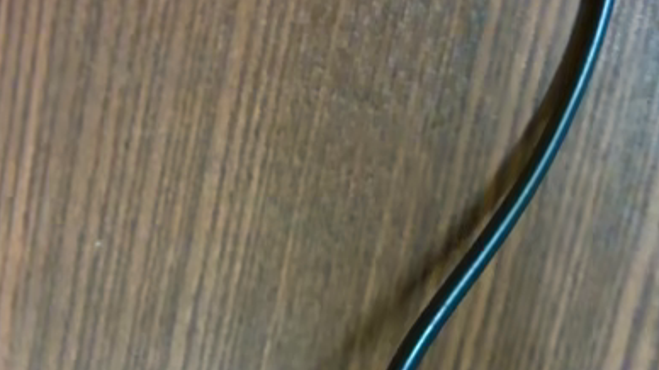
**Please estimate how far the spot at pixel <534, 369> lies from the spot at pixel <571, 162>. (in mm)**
36

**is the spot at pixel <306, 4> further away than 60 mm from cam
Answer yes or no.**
yes

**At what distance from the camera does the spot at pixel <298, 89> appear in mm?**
105

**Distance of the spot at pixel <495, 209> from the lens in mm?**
94

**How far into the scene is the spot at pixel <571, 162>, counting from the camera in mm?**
91

